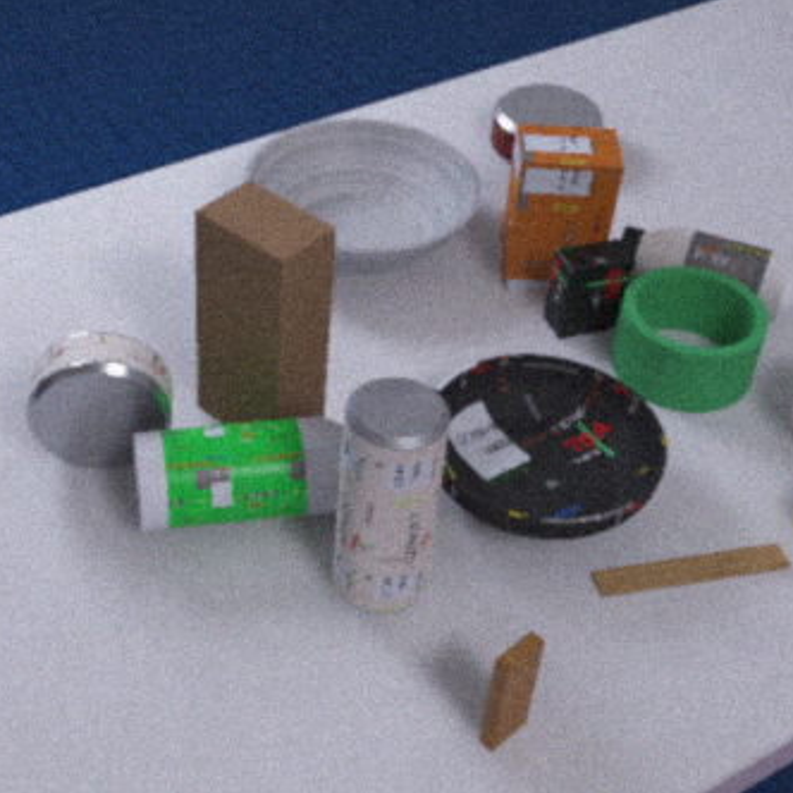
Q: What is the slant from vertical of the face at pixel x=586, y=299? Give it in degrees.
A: 0
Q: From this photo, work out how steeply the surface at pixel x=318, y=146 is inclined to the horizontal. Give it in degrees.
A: 56
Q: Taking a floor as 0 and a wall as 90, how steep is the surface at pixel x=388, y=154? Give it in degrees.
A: 54
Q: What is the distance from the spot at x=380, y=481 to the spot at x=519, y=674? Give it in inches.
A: 4.6
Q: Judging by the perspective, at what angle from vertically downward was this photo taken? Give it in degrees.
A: 48
